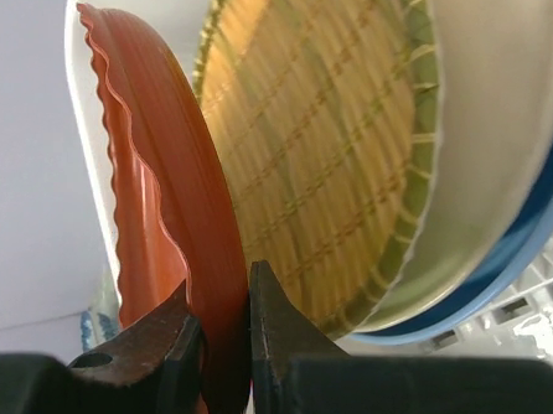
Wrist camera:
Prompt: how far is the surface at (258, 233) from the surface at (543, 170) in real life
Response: 0.131m

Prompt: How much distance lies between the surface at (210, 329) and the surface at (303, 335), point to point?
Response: 0.021m

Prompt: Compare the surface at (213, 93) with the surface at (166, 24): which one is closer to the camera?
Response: The surface at (213, 93)

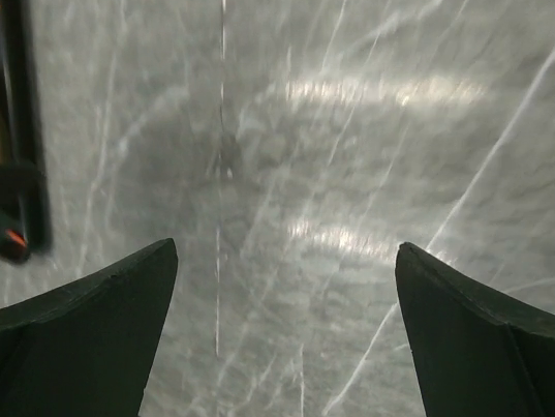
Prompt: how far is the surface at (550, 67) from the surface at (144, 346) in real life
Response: 0.193m

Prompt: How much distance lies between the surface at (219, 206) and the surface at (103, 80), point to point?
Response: 0.163m

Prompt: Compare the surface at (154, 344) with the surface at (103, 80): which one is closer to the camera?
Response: The surface at (154, 344)

